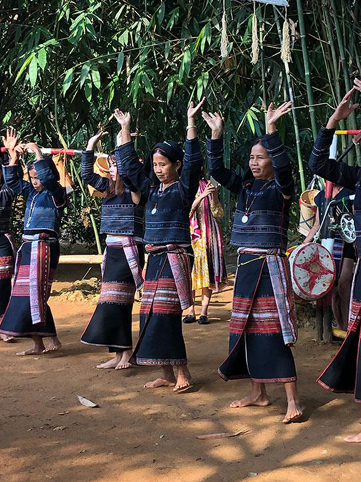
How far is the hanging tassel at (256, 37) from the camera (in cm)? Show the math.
Edges: (254, 2), (254, 64)
Physical size ~ 37.7 cm
Size in the image = 64 - 2 = 62 px
Focal length ~ 730 px
Depth = focal length * physical size / size in the image = 730 * 37.7 / 62 = 443.9 cm
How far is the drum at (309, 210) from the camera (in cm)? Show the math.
Edges: (309, 189), (304, 237)
Physical size ~ 39.0 cm
Size in the image = sqrt((309 - 304)**2 + (237 - 189)**2) = 48 px
Depth = focal length * physical size / size in the image = 730 * 39.0 / 48 = 593.1 cm
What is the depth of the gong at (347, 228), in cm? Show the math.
Edges: (345, 213), (349, 243)
Physical size ~ 22.1 cm
Size in the image = sqrt((349 - 345)**2 + (243 - 213)**2) = 30 px
Depth = focal length * physical size / size in the image = 730 * 22.1 / 30 = 537.8 cm
